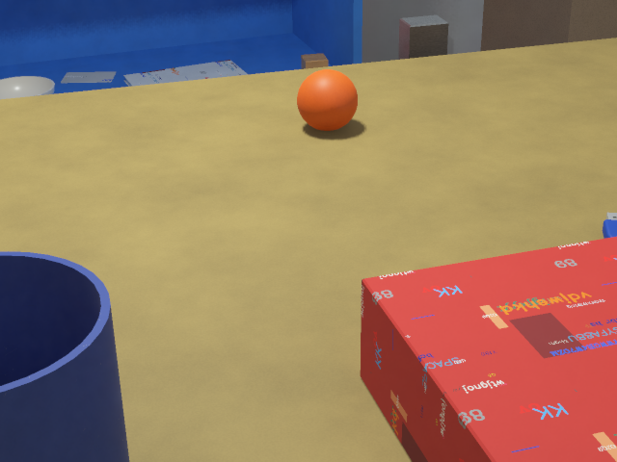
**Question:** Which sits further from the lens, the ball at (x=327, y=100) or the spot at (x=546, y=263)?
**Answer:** My answer is the ball at (x=327, y=100).

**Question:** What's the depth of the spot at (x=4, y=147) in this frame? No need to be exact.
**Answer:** Depth: 65 cm.

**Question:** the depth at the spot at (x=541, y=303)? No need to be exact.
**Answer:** 38 cm or so.

